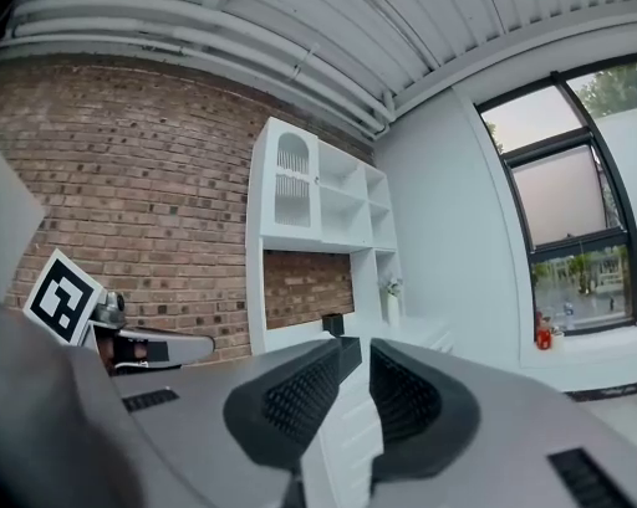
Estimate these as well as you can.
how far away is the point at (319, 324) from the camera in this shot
Its depth is about 1.104 m.

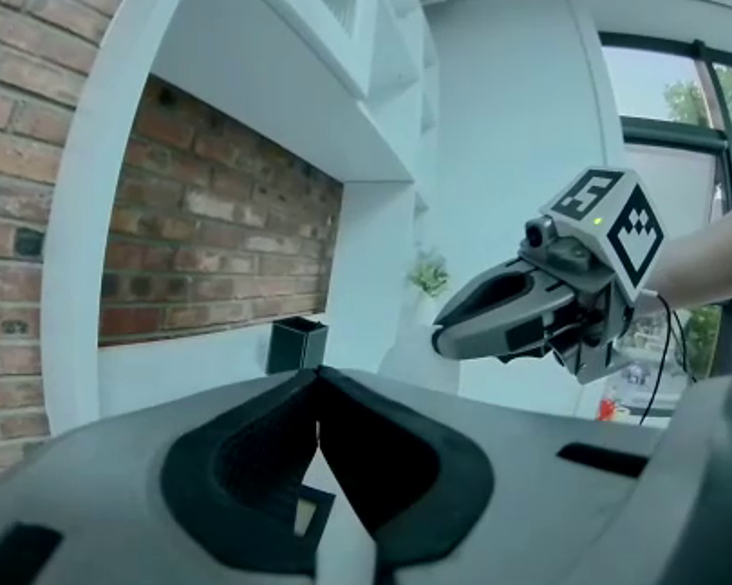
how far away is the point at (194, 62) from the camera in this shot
Its depth is about 0.231 m.

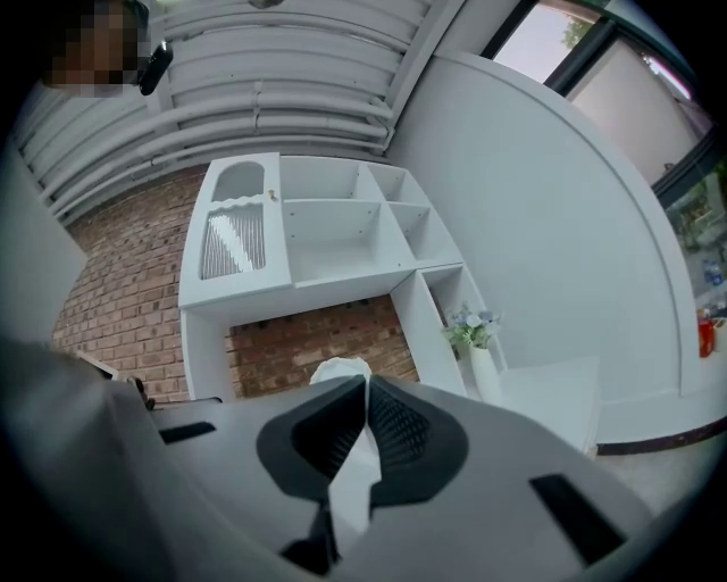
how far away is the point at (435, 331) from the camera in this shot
Its depth is about 0.548 m.

